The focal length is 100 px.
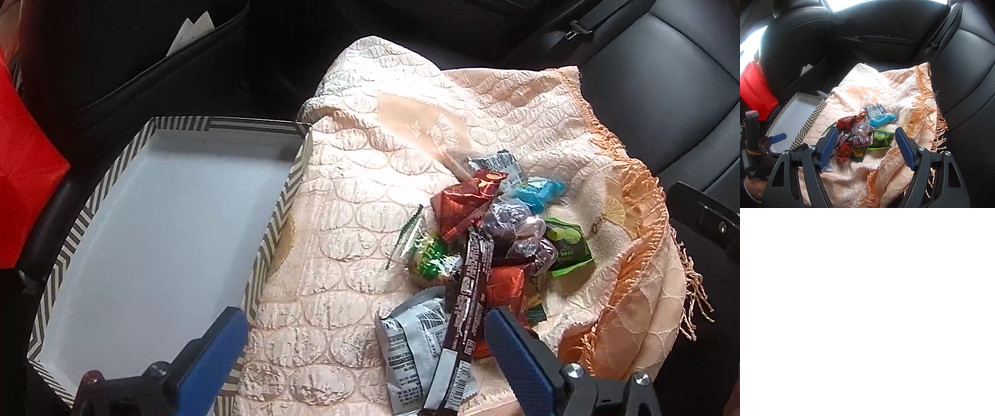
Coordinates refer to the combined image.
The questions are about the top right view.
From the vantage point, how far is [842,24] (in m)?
0.51

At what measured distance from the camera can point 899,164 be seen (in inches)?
5.43

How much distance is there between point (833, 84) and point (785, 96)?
1.445ft

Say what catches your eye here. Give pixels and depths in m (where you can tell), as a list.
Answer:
- blue packet (881, 119): 0.274 m
- red bag (754, 89)
- green packet (881, 138): 0.225 m

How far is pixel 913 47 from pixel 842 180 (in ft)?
2.31

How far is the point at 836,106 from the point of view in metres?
0.37

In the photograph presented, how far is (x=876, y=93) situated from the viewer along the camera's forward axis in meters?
0.42

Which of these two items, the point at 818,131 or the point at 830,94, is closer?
the point at 818,131

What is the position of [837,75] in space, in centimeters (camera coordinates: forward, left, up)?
(82.1, 25.9, 25.7)

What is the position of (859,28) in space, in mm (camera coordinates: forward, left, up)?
(513, 47, 511)

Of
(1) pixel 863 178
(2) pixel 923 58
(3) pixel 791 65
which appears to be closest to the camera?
(1) pixel 863 178

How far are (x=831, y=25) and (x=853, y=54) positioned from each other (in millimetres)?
284

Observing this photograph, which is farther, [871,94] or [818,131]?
[871,94]

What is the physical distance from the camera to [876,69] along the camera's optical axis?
0.56m

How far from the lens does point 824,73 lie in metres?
0.61

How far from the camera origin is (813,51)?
1.470 feet

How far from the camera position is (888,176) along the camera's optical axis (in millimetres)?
135

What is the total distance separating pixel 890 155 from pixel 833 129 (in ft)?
0.36
